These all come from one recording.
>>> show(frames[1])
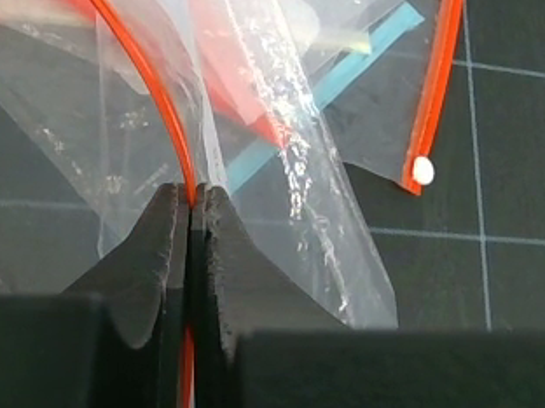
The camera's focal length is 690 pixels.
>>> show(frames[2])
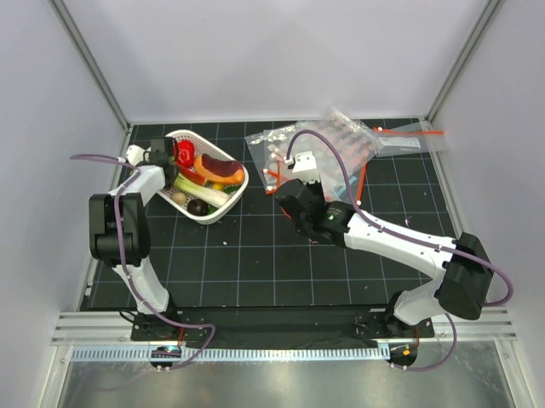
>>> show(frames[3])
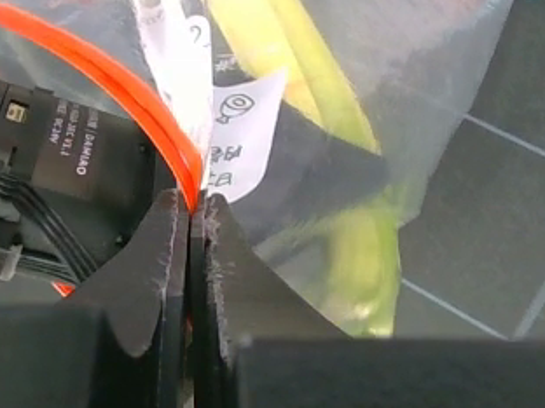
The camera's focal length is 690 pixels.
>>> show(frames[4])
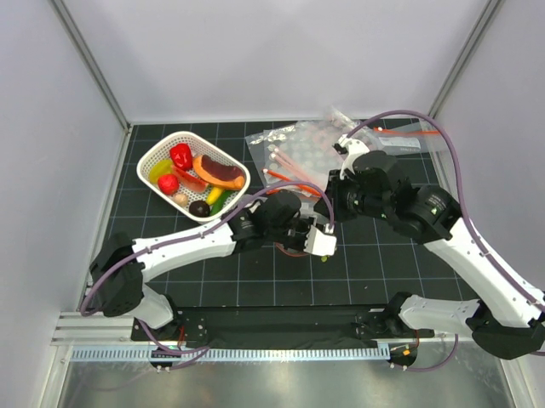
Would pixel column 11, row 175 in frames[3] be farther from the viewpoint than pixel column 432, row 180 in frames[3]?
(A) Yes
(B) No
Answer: (B) No
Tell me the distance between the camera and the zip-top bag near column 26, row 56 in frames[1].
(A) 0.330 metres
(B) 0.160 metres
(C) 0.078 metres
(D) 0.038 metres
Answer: (A) 0.330 metres
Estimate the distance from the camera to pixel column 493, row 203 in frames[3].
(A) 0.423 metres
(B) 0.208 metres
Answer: (A) 0.423 metres
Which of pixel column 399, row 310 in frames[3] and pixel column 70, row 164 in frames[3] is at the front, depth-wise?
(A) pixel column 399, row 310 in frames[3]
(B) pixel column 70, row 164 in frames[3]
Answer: (B) pixel column 70, row 164 in frames[3]
